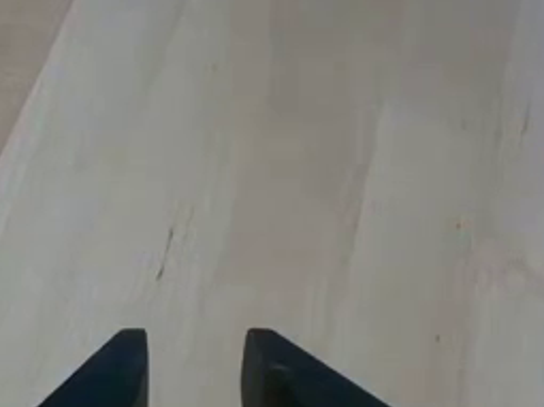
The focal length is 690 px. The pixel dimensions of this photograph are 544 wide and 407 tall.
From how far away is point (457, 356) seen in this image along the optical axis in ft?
0.850

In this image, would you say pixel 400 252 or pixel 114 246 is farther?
pixel 400 252

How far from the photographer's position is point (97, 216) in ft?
0.840

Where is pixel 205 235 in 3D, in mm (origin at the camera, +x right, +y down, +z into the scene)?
(-26, 12, 261)

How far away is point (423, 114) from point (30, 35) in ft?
0.554

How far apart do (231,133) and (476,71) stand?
0.112m

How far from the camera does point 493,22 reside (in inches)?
13.26

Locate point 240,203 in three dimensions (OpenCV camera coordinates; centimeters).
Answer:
(-1.3, 0.0, 27.0)

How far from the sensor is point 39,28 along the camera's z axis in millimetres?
291

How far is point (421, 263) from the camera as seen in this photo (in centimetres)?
27.4

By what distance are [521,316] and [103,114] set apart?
17.6cm

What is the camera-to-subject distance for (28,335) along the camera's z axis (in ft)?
0.755

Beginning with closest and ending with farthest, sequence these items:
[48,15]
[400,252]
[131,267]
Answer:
[131,267]
[400,252]
[48,15]

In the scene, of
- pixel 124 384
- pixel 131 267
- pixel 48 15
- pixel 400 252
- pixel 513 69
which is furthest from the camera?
pixel 513 69

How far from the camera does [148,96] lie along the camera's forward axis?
0.285 m

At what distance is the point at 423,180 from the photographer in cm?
29.1

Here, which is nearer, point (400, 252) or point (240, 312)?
point (240, 312)

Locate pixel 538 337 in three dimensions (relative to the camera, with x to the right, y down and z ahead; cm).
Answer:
(9.4, 4.9, 26.9)

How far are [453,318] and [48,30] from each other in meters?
0.201

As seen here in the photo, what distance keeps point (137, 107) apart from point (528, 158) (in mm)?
159

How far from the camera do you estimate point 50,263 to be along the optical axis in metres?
0.244

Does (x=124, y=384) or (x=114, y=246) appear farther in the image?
(x=114, y=246)

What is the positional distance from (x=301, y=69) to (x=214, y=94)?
4.0 cm
